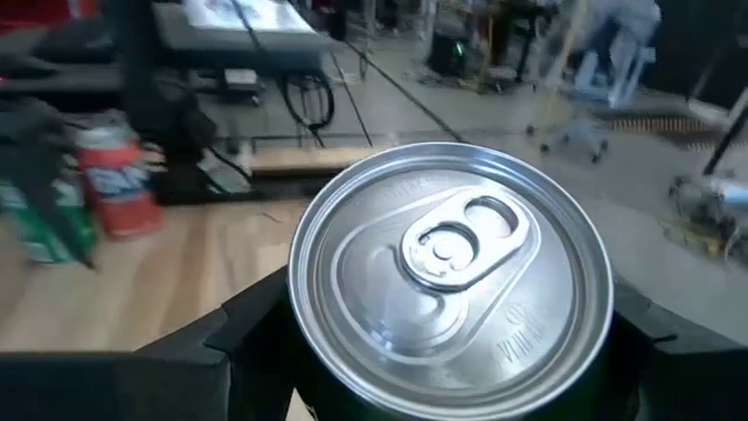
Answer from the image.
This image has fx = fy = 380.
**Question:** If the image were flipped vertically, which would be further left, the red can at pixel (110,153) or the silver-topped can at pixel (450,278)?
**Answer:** the red can

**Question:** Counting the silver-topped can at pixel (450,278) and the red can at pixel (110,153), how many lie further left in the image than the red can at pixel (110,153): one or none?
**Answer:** none

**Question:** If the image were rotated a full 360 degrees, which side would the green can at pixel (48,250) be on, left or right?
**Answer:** left

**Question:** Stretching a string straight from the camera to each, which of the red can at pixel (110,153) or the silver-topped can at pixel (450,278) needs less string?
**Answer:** the silver-topped can

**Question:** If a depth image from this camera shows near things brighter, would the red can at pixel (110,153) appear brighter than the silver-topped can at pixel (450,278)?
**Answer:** no

